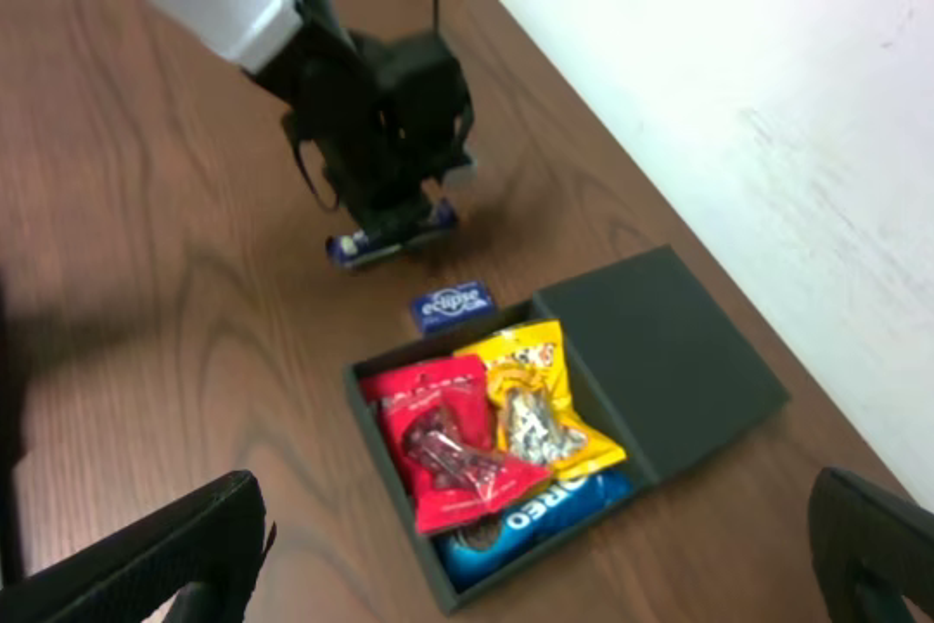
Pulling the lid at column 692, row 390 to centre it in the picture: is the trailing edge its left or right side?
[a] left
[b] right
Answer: b
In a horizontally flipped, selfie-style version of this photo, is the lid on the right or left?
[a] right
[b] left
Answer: b
